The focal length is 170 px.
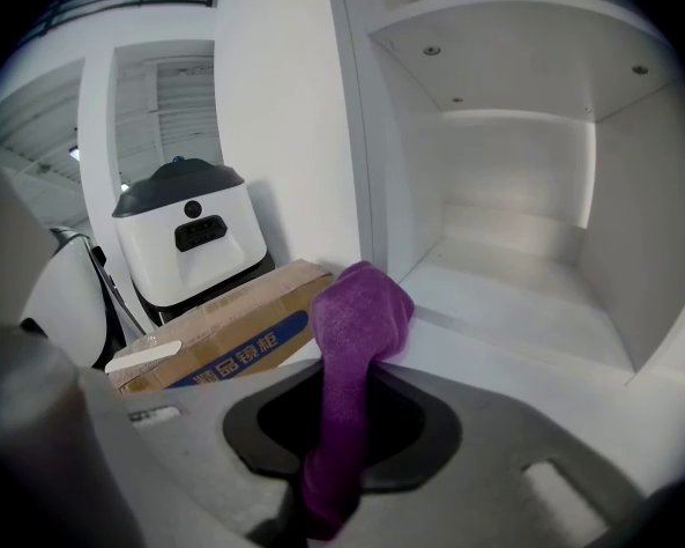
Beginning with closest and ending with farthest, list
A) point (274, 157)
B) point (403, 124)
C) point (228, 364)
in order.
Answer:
point (403, 124) → point (228, 364) → point (274, 157)

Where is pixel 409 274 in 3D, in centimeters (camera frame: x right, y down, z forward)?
(7.8, 0.1, 19.7)

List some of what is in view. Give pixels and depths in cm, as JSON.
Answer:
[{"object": "purple cloth", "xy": [351, 368], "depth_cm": 9.2}]

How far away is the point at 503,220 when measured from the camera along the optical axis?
0.721ft

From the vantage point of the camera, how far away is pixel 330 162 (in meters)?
0.428

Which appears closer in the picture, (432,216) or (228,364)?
(432,216)

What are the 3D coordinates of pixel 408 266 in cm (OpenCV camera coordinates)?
(7.5, -0.9, 19.1)

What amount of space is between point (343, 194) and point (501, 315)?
436 mm

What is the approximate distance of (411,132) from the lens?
5.22 inches

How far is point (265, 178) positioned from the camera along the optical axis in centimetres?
68.7

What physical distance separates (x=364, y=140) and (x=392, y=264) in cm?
10.7

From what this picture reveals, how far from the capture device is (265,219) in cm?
83.5

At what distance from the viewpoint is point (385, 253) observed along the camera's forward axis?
5.84 inches

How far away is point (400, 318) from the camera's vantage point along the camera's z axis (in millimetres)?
113

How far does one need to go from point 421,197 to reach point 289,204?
1.900ft

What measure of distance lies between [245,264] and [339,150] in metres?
0.478

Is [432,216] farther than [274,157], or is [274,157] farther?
[274,157]

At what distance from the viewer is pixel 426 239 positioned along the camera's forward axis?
0.731 ft
